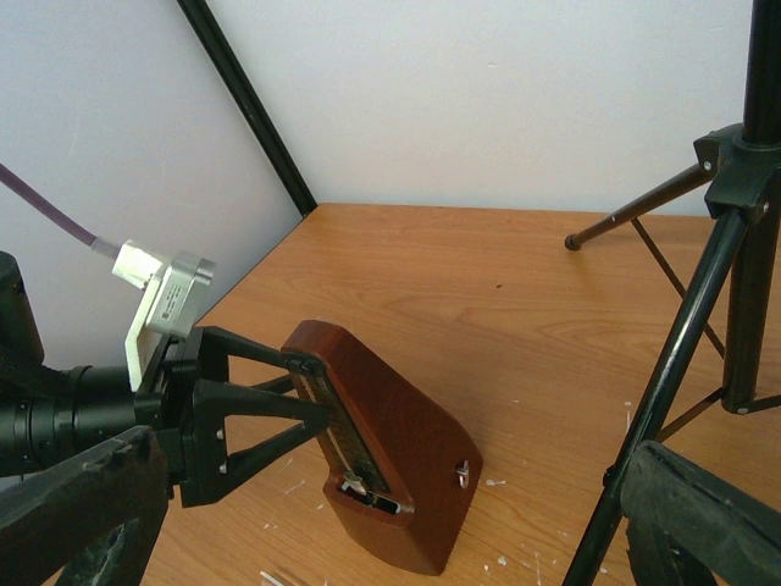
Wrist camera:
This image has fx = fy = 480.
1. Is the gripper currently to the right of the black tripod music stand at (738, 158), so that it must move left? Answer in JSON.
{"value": false}
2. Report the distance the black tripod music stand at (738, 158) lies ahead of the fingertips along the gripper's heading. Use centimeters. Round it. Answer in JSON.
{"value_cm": 15}
